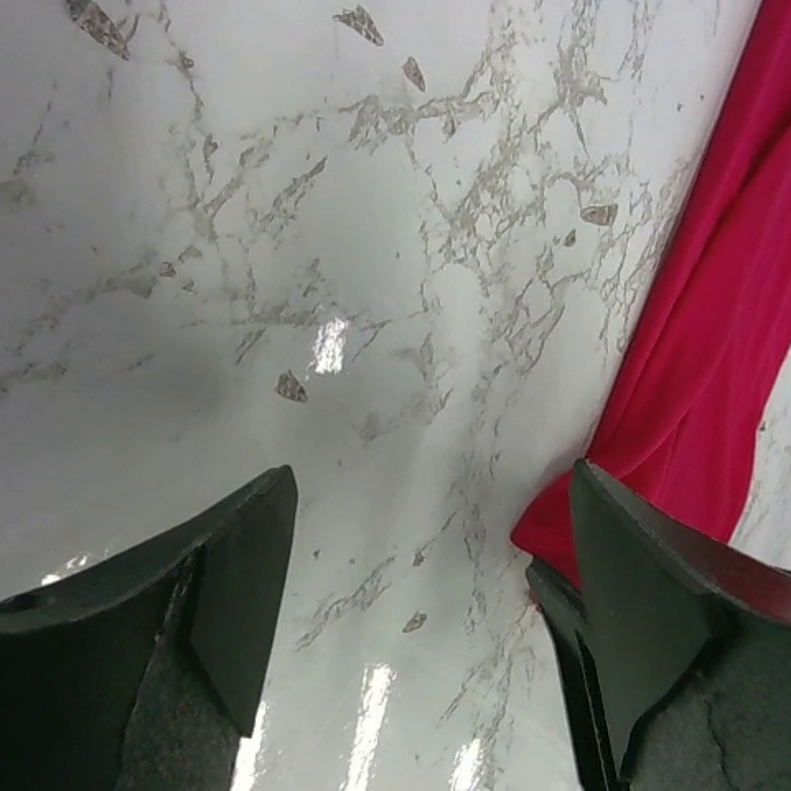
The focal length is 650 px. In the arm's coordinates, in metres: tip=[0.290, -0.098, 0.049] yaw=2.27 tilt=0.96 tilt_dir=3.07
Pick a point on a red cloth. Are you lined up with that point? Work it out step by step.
Red cloth: pixel (735, 279)
Where the gripper would land if lowered straight down: (323, 439)
Gap right in the image ~ 0.239 m
Gap up in the image ~ 0.032 m
Image right, in the arm's axes = (cos(yaw), sin(yaw)) = (cos(2.27), sin(2.27)) = (-0.644, 0.765)
Image up, in the arm's axes = (-sin(yaw), cos(yaw)) = (-0.765, -0.644)
Move = gap right * image right + gap up * image up = 0.239 * (-0.644, 0.765) + 0.032 * (-0.765, -0.644) = (-0.178, 0.162) m
New position = tip + move = (0.290, -0.098) + (-0.178, 0.162) = (0.112, 0.064) m
Distance to move = sqrt((-0.178)**2 + 0.162**2) = 0.241 m
Lined up (within 0.02 m)? 0.241 >= 0.02, so no
